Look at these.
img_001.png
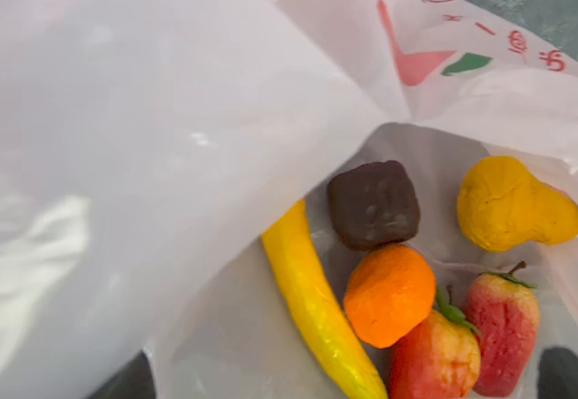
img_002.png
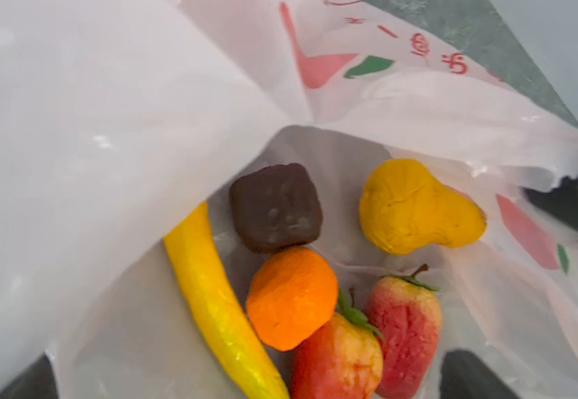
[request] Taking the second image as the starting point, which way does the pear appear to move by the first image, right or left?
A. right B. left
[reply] A
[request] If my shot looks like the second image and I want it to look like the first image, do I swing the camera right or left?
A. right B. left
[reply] B
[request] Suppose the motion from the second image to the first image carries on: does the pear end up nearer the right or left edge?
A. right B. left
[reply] A
